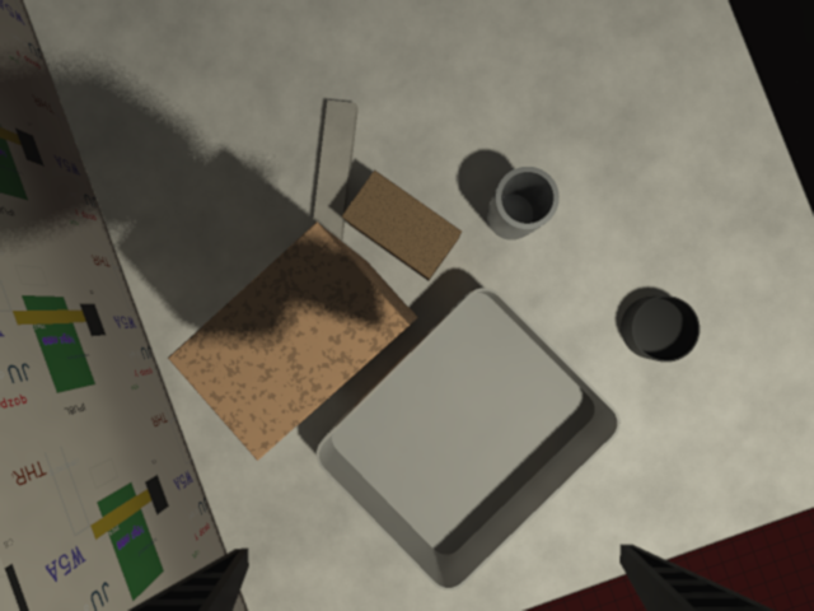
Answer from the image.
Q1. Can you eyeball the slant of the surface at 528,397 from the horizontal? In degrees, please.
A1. approx. 0 deg

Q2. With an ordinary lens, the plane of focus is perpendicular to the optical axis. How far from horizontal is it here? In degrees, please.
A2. approx. 2 deg

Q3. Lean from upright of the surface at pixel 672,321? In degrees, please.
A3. approx. 90 deg

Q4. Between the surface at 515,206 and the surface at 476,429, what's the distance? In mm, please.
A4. approx. 214 millimetres

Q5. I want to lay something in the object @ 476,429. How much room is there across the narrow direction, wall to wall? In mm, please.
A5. approx. 163 millimetres

